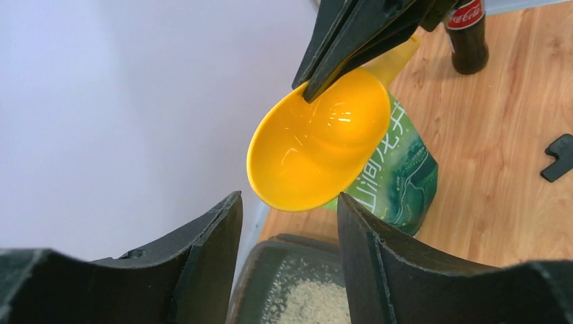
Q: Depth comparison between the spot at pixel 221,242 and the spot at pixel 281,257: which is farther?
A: spot at pixel 281,257
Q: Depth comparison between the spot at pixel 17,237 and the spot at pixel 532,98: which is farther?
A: spot at pixel 532,98
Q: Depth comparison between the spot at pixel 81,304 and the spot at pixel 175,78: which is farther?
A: spot at pixel 175,78
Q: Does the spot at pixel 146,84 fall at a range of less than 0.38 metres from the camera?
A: No
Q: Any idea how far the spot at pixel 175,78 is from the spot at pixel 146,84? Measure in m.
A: 0.055
